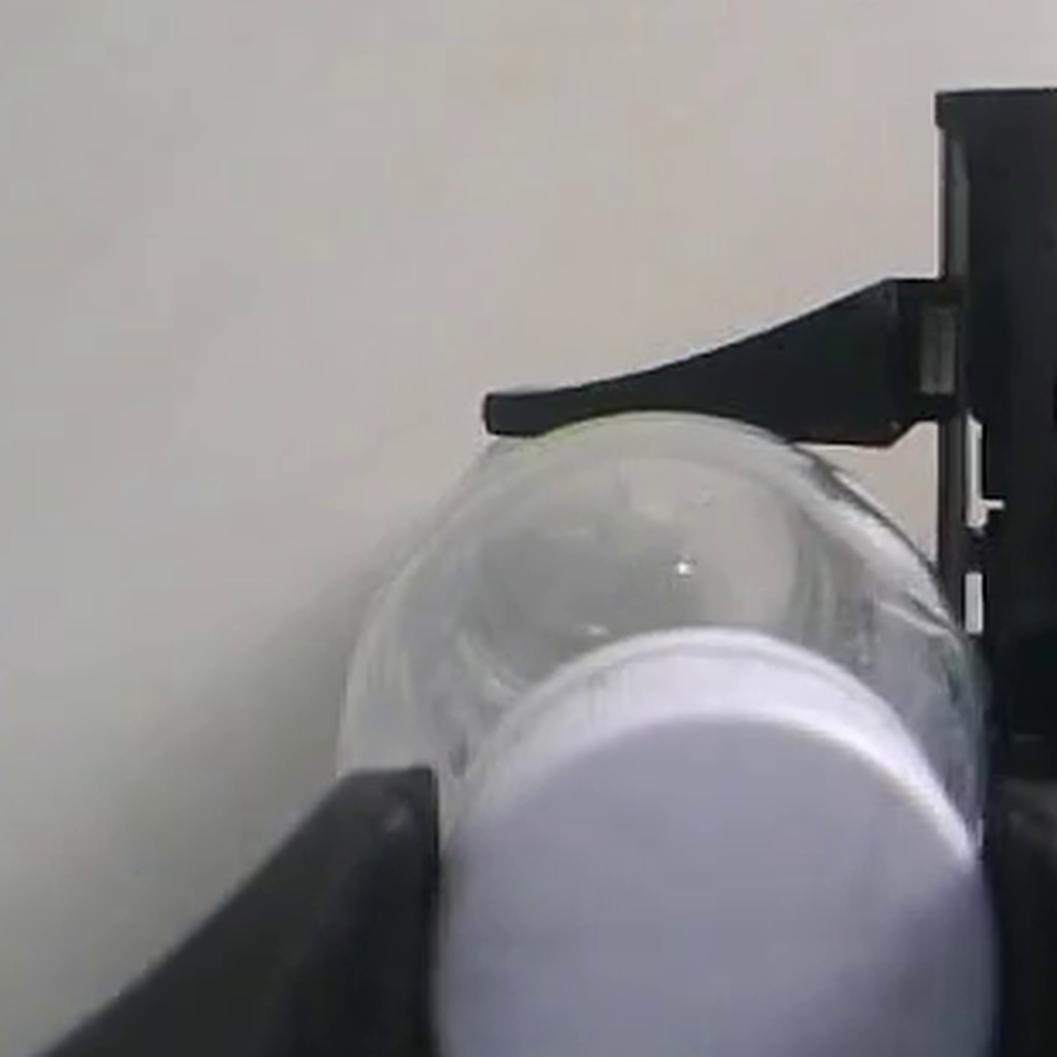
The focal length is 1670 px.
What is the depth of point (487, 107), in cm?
36.5
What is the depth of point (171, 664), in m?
0.32
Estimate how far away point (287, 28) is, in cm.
36.2
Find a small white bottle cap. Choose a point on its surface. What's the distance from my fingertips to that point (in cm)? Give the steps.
Where the fingertips would meet: pixel (734, 904), depth ≈ 12.0 cm
Small white bottle cap: pixel (722, 943), depth ≈ 10.0 cm
Forward = object depth - fingertip depth = 10.0 - 12.0 = -2.0 cm
Right of the fingertips ≈ -0.1 cm
Down from the fingertips ≈ -0.3 cm
Straight-line distance = √(forward² + right² + down²) = √((-2.0)² + (-0.1)² + (-0.3)²) = 2.0 cm
